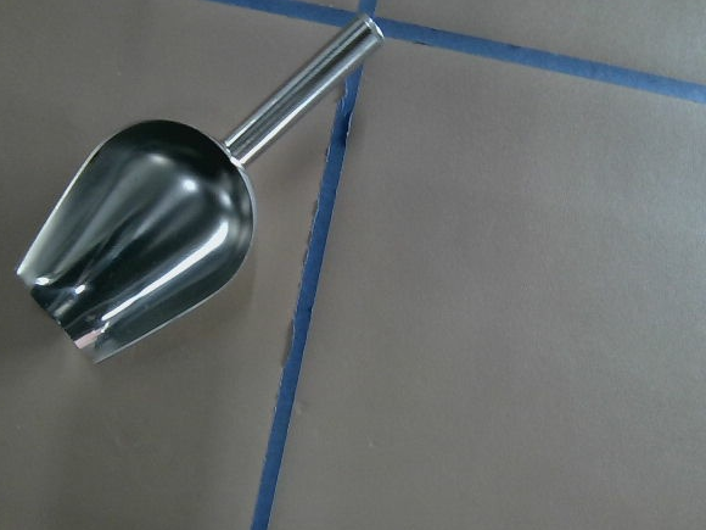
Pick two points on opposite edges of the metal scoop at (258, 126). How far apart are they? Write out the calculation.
Actual size: about 23.5 cm
Edges: (52, 316), (372, 22)
Size in the image = sqrt((372 - 52)^2 + (316 - 22)^2) = 435 px
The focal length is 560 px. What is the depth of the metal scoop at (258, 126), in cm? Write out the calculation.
Distance from the camera = focal length * actual size / size in the image = 560 * 23.5 / 435 = 30.3 cm
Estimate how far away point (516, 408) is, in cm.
34.0
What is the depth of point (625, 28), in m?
0.326
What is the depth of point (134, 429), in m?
0.340
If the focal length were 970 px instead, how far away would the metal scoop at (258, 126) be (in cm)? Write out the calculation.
Distance from the camera = focal length * actual size / size in the image = 970 * 23.5 / 435 = 52.4 cm
